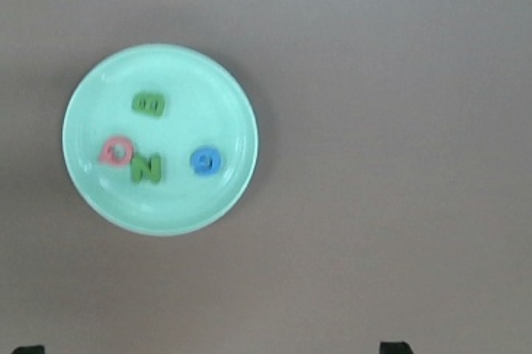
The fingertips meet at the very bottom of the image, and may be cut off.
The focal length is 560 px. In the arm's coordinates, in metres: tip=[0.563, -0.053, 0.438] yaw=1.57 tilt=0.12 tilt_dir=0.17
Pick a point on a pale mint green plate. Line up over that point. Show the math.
Pale mint green plate: pixel (205, 103)
Where the gripper would land: (227, 110)
Error right in the picture ~ -0.022 m
Error up in the picture ~ 0.007 m
Picture right, in the arm's axes = (cos(yaw), sin(yaw)) = (cos(1.57), sin(1.57)) = (0.001, 1.000)
Picture up, in the arm's axes = (-sin(yaw), cos(yaw)) = (-1.000, 0.001)
Move = error right * picture right + error up * picture up = -0.022 * (0.001, 1.000) + 0.007 * (-1.000, 0.001) = (-0.007, -0.022) m
Target = tip + move = (0.563, -0.053) + (-0.007, -0.022) = (0.556, -0.075) m
Length of the move = sqrt((-0.007)**2 + (-0.022)**2) = 0.023 m
Already lined up (within 0.02 m)? 0.023 >= 0.02, so no
